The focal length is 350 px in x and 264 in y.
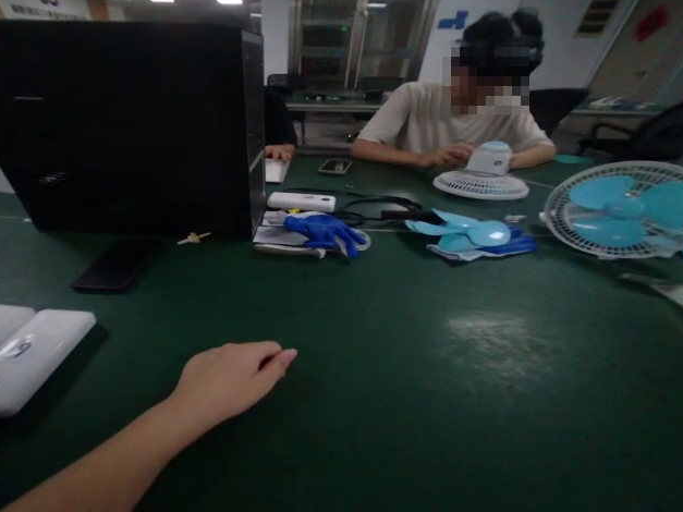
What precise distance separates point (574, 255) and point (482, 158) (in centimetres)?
38.8

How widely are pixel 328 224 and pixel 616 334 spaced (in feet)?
1.395

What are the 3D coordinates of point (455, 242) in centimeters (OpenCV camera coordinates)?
(19.9, -3.4, 66.3)

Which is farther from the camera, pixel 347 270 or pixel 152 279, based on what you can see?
pixel 347 270

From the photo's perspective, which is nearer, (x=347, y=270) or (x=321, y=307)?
(x=321, y=307)

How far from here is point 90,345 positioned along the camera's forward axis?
375mm

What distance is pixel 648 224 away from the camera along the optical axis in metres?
0.688

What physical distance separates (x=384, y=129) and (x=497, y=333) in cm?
100.2

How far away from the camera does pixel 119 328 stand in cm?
40.5

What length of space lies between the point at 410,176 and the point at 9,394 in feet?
3.360

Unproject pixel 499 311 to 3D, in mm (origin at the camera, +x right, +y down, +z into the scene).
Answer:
(213, 101, 527)

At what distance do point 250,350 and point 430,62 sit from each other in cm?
612.1

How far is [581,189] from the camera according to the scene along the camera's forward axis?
702mm

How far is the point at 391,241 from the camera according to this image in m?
0.657

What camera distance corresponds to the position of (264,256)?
1.889 ft

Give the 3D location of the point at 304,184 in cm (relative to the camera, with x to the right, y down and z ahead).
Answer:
(-9.9, -25.2, 90.9)

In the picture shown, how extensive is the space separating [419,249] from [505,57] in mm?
755

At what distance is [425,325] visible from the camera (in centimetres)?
48.0

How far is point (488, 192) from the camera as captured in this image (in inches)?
35.37

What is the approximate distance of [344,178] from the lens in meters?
0.982
